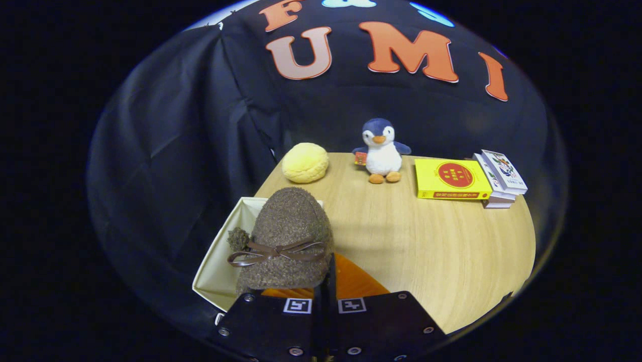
Q: Which object, the glossy yellow book at (451,179) or the surface at (307,269), has more distance to the camera?
A: Checking the glossy yellow book at (451,179) against the surface at (307,269), the farther from the camera turns out to be the glossy yellow book at (451,179).
Q: Which object, the box at (223,262) or the surface at (388,183), has more distance to the camera?
A: Checking the box at (223,262) against the surface at (388,183), the farther from the camera turns out to be the surface at (388,183).
Q: Which object, the surface at (228,166) or the surface at (231,268), has more distance to the camera?
A: Checking the surface at (228,166) against the surface at (231,268), the farther from the camera turns out to be the surface at (228,166).
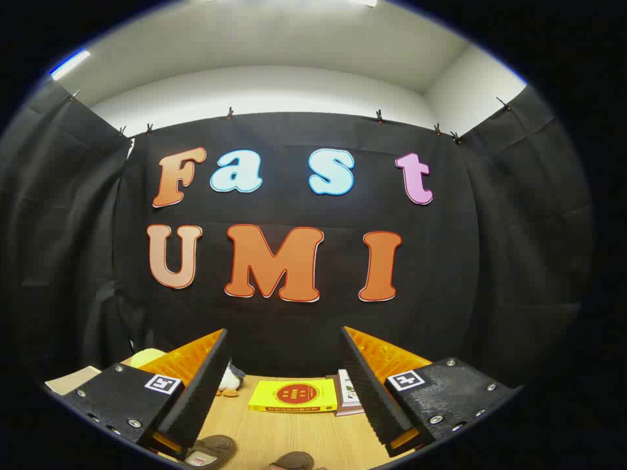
Q: Which object, the surface at (113,277) or the white book at (348,391), has more distance to the camera?
A: Checking the surface at (113,277) against the white book at (348,391), the farther from the camera turns out to be the surface at (113,277).
Q: Which object, the surface at (313,297) or the yellow book at (293,395), has more distance to the camera?
A: Checking the surface at (313,297) against the yellow book at (293,395), the farther from the camera turns out to be the surface at (313,297).
Q: Which object, the surface at (334,296) or the surface at (357,110), has more distance to the camera?
A: Checking the surface at (334,296) against the surface at (357,110), the farther from the camera turns out to be the surface at (357,110).
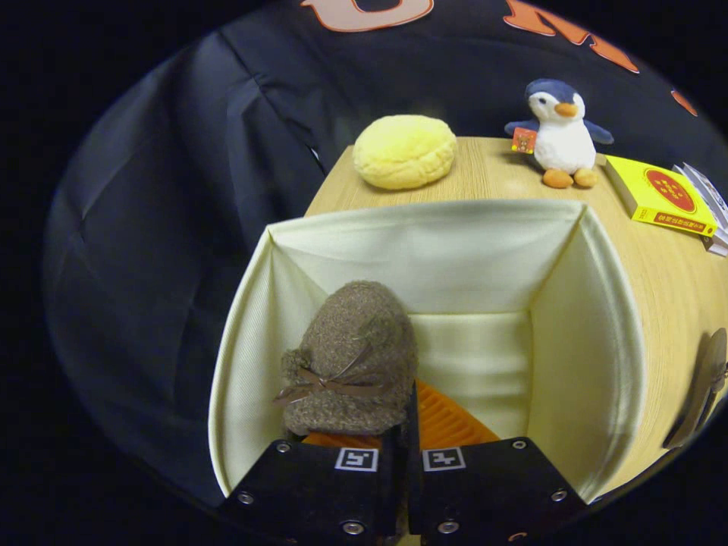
Q: Which object, the yellow round plush at (404,152) or the surface at (306,235), has more distance to the camera?
A: Checking the yellow round plush at (404,152) against the surface at (306,235), the farther from the camera turns out to be the yellow round plush at (404,152).
Q: Which object, the open cream fabric storage box at (581,334) or the surface at (420,140), has more distance to the camera?
A: Checking the open cream fabric storage box at (581,334) against the surface at (420,140), the farther from the camera turns out to be the surface at (420,140).
Q: Which object, the surface at (213,349) or the surface at (321,159), has more distance to the camera?
A: Checking the surface at (213,349) against the surface at (321,159), the farther from the camera turns out to be the surface at (321,159).
